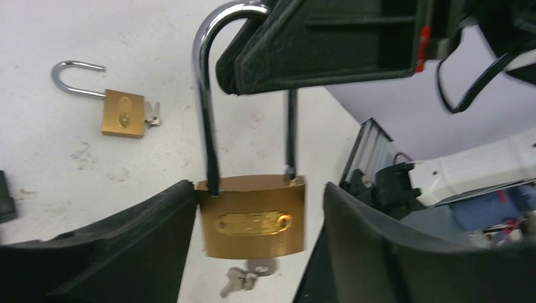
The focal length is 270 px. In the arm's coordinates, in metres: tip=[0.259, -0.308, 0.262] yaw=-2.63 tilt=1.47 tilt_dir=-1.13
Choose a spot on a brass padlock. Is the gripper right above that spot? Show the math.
Brass padlock: pixel (251, 205)
Where the gripper would land: (257, 185)
Error right in the picture ≈ -0.007 m
Error up in the picture ≈ -0.015 m
Picture right, in the arm's axes = (cos(yaw), sin(yaw)) = (cos(-2.63), sin(-2.63)) = (-0.872, -0.490)
Picture up, in the arm's axes = (-sin(yaw), cos(yaw)) = (0.490, -0.872)
Move = error right · picture right + error up · picture up = -0.007 · (-0.872, -0.490) + (-0.015) · (0.490, -0.872) = (-0.001, 0.017) m
Goal = tip + move = (0.259, -0.308) + (-0.001, 0.017) = (0.258, -0.291) m
Distance to move = √((-0.001)² + 0.017²) = 0.017 m
Lined up (within 0.02 m)? 0.017 < 0.02, so yes
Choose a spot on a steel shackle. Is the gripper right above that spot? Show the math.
Steel shackle: pixel (222, 17)
Where the gripper would land: (257, 185)
Error right in the picture ≈ -0.051 m
Error up in the picture ≈ 0.033 m
Picture right, in the arm's axes = (cos(yaw), sin(yaw)) = (cos(-2.63), sin(-2.63)) = (-0.872, -0.490)
Picture up, in the arm's axes = (-sin(yaw), cos(yaw)) = (0.490, -0.872)
Move = error right · picture right + error up · picture up = -0.051 · (-0.872, -0.490) + 0.033 · (0.490, -0.872) = (0.061, -0.004) m
Goal = tip + move = (0.259, -0.308) + (0.061, -0.004) = (0.320, -0.312) m
Distance to move = √(0.061² + (-0.004)²) = 0.061 m
Lined up (within 0.02 m)? 0.061 ≥ 0.02, so no
